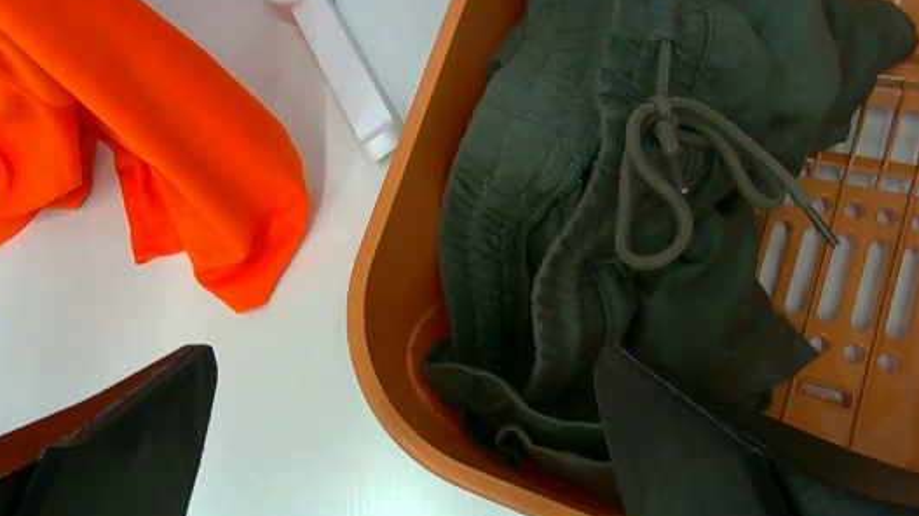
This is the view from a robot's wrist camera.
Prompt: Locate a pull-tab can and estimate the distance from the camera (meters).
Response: I can't tell, because I don't see any pull-tab can.

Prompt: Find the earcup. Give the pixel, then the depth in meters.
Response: I can't find the earcup in this picture.

